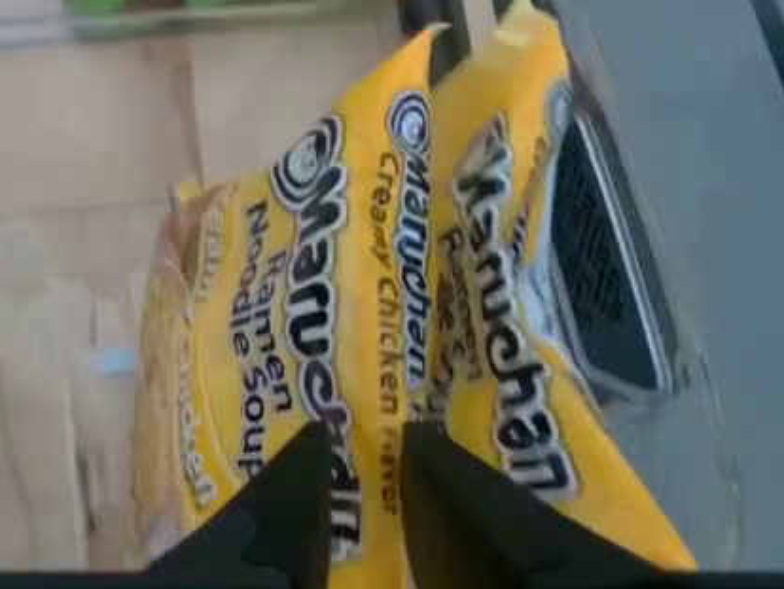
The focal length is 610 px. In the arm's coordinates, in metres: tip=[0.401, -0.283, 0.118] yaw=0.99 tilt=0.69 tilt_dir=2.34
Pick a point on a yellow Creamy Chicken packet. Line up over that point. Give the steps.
Yellow Creamy Chicken packet: pixel (286, 300)
Spot straight below the gripper: (357, 453)
Offset right in the picture ≈ -0.012 m
Offset up in the picture ≈ 0.035 m
Picture right, in the arm's axes = (cos(yaw), sin(yaw)) = (cos(0.99), sin(0.99)) = (0.549, 0.836)
Picture up, in the arm's axes = (-sin(yaw), cos(yaw)) = (-0.836, 0.549)
Move = offset right * picture right + offset up * picture up = -0.012 * (0.549, 0.836) + 0.035 * (-0.836, 0.549) = (-0.036, 0.009) m
New position = tip + move = (0.401, -0.283) + (-0.036, 0.009) = (0.365, -0.274) m
Distance to move = sqrt((-0.036)^2 + 0.009^2) = 0.037 m
Lined up already (within 0.02 m)? 0.037 >= 0.02, so no
